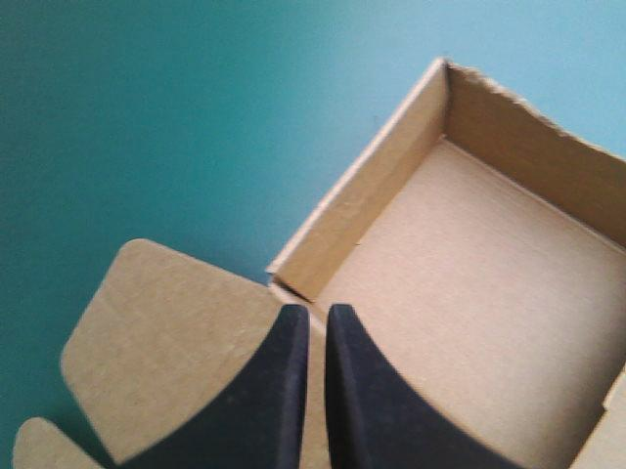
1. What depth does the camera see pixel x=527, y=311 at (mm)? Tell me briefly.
The range from the camera to pixel x=527, y=311 is 360 mm.
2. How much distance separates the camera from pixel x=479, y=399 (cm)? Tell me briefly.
The z-distance from the camera to pixel x=479, y=399 is 34.6 cm.
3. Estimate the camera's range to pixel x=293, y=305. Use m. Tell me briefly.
The camera sees pixel x=293, y=305 at a depth of 0.117 m.
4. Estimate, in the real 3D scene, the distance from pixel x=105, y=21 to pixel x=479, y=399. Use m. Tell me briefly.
The distance from pixel x=105, y=21 to pixel x=479, y=399 is 0.471 m.
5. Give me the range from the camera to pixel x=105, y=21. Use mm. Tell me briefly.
In this image, the depth of pixel x=105, y=21 is roughly 477 mm.
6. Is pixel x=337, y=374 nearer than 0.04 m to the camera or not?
no
